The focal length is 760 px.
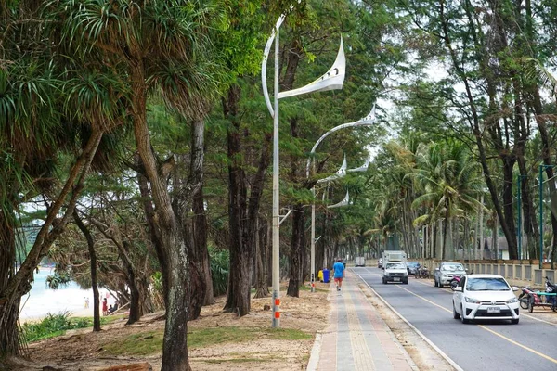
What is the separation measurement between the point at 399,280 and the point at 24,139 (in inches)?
2112

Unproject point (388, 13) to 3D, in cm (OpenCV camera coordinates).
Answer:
(392, -614, 2723)

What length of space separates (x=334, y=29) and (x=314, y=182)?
10494 mm

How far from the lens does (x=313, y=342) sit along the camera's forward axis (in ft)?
60.3

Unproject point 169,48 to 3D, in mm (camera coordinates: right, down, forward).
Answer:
(-1520, -1908, 10648)

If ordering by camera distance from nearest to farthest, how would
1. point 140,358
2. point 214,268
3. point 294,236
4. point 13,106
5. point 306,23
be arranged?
point 13,106
point 306,23
point 140,358
point 294,236
point 214,268

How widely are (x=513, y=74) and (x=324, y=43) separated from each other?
15.5 meters

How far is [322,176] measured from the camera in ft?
107

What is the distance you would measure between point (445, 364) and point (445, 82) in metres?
32.7

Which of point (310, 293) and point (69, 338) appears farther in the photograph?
point (310, 293)

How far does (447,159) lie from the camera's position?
7006cm

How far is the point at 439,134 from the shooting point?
165 ft

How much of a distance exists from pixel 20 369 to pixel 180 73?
766 cm

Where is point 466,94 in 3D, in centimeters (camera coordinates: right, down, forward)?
(1132, -551, 4603)

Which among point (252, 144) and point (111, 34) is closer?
point (111, 34)

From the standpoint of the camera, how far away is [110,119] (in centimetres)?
1141

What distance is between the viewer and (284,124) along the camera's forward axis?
26766 mm

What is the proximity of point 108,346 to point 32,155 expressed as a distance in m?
9.01

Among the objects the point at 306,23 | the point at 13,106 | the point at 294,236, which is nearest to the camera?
the point at 13,106

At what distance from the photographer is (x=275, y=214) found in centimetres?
2153

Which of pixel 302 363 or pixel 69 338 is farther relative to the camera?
pixel 69 338

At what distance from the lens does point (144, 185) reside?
23.0 metres

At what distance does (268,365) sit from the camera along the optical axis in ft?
47.0
